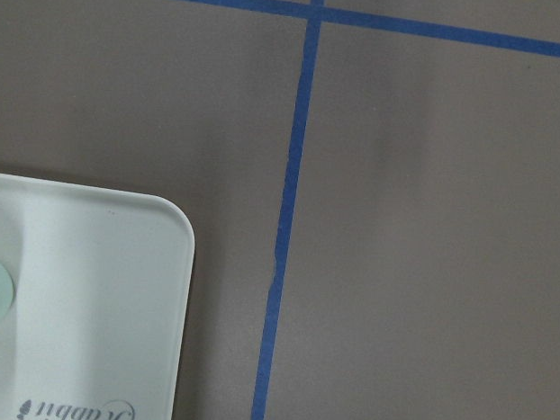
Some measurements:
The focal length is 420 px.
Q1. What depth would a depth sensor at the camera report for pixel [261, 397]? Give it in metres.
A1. 0.323

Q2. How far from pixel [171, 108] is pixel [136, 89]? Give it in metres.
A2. 0.029

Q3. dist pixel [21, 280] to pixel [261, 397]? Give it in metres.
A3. 0.203

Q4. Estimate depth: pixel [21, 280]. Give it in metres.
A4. 0.309

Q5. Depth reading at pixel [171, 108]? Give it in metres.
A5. 0.306

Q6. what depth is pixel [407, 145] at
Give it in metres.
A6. 0.313

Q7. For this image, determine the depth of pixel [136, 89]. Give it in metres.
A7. 0.305

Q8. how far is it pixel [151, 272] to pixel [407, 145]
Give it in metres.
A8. 0.215

